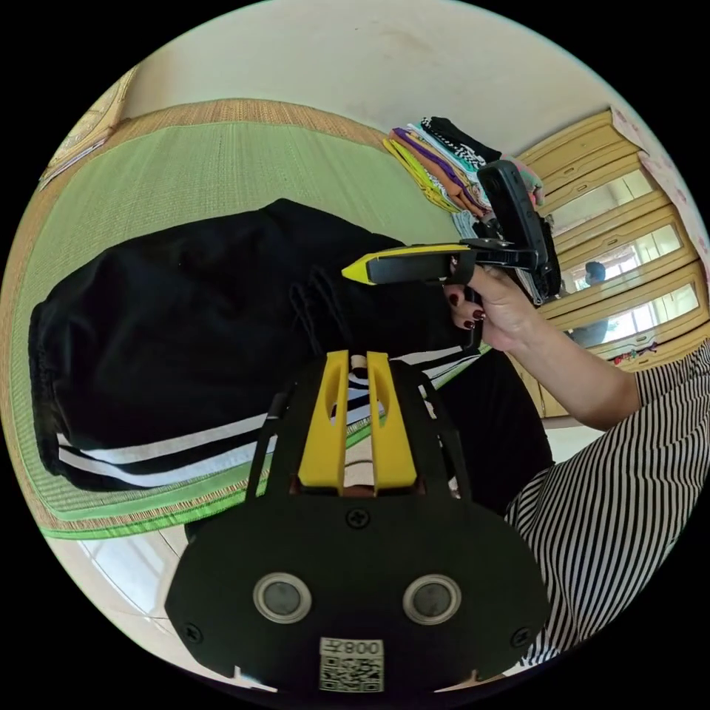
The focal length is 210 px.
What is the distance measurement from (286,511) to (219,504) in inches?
8.49

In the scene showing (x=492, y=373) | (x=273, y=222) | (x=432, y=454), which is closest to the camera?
(x=432, y=454)

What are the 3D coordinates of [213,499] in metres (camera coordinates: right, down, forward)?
(-0.160, 0.152, 0.167)

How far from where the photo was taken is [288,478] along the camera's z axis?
0.06 metres

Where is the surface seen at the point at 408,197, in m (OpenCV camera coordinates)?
(0.161, -0.516, 0.523)

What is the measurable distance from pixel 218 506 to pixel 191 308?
0.22 meters

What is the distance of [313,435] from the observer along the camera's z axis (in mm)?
76

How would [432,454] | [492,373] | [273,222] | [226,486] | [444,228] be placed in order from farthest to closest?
[444,228], [492,373], [273,222], [226,486], [432,454]

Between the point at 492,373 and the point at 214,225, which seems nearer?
the point at 214,225

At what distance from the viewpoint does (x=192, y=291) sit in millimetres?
184

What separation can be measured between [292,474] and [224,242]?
0.936 ft

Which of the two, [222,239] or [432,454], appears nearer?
[432,454]

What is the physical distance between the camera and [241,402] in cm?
19.7

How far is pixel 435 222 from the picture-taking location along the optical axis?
1.827ft

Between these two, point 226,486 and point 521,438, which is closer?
point 226,486

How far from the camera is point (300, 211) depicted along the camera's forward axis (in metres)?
0.27

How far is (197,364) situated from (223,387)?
3.9 cm

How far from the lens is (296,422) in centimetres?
8.0

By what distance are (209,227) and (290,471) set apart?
12.29 inches

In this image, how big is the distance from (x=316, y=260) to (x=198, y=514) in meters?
0.36

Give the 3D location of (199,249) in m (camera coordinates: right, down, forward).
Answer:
(-0.199, -0.141, 0.192)

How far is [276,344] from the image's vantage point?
0.756 feet

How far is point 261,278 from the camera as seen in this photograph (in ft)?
0.77
